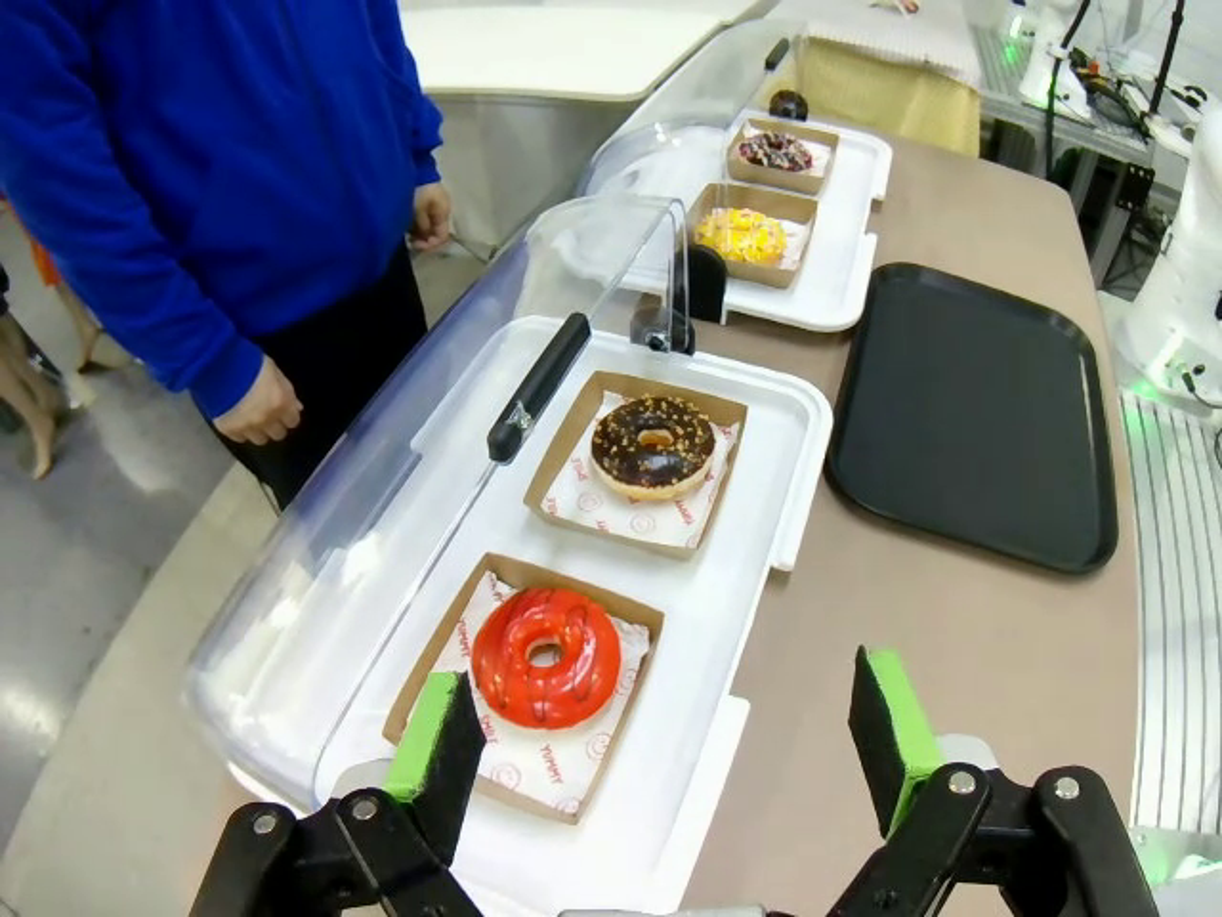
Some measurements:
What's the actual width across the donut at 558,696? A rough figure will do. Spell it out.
Ninety millimetres
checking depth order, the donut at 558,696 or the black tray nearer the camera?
The donut
